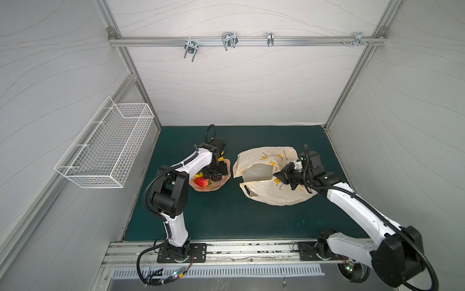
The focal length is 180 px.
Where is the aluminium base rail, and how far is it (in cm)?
(118, 254), 75.8 cm
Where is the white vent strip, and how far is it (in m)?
(142, 273), 0.713 m
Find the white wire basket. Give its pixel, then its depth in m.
(104, 154), 0.700 m
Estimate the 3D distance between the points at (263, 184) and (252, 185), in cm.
4.9
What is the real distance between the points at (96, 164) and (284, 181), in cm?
73.6
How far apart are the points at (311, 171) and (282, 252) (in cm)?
40.0
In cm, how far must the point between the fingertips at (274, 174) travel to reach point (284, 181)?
8.2
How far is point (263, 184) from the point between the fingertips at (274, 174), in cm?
8.7
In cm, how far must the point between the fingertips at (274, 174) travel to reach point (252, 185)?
12.6
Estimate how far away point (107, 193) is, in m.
0.752
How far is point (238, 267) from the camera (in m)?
0.721
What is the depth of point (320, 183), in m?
0.586
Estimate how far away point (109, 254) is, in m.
0.760
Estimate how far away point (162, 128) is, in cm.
125.9
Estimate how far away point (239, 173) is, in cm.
90.3
